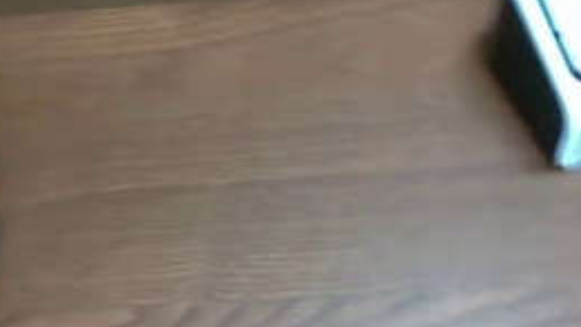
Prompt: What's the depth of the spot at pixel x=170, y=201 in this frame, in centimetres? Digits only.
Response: 49.7

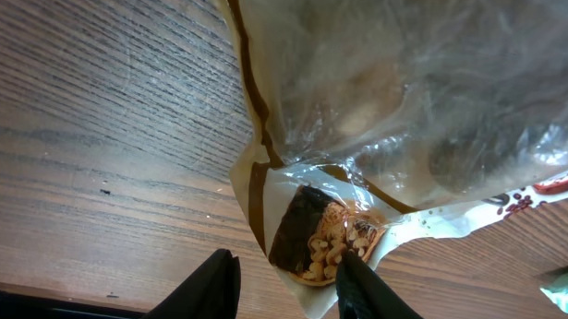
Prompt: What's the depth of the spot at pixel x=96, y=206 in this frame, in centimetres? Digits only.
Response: 14.3

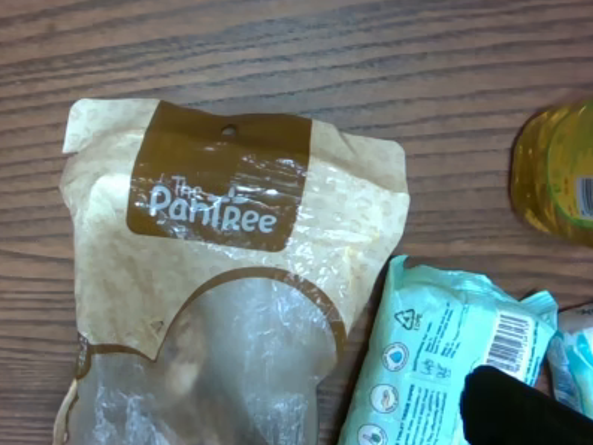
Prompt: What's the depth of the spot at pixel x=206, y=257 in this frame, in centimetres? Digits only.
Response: 20.4

